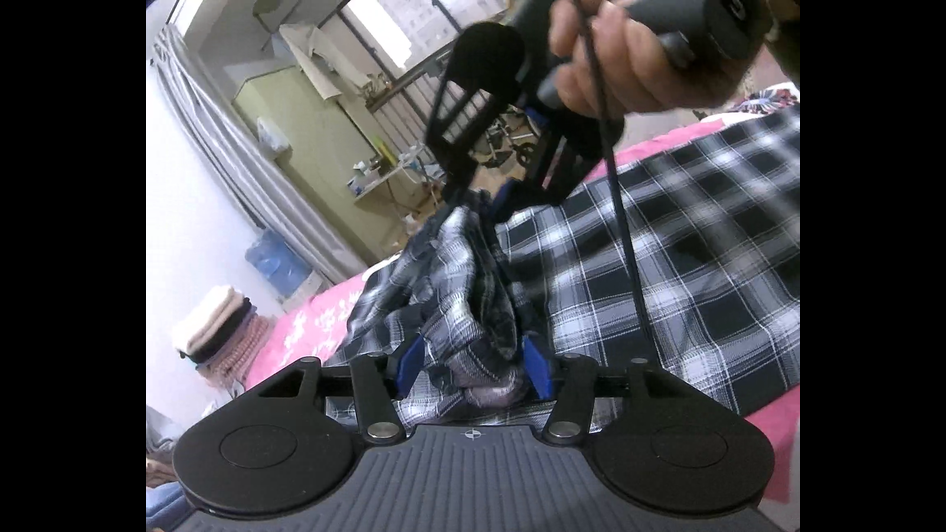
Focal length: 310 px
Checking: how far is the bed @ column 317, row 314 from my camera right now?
51.3 centimetres
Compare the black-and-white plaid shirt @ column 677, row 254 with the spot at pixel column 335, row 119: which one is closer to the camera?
the black-and-white plaid shirt @ column 677, row 254
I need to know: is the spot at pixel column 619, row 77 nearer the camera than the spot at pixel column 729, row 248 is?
yep
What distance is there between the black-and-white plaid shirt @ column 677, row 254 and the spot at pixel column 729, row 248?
3.8 centimetres
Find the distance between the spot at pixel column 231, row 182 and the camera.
136.1 centimetres
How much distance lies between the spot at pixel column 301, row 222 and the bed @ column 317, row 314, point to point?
127.9 centimetres
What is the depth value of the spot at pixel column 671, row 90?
6.9 centimetres
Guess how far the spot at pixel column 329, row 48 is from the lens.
194.5 centimetres
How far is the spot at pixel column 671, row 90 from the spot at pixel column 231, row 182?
205.9 centimetres
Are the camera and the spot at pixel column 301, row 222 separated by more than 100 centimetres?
yep
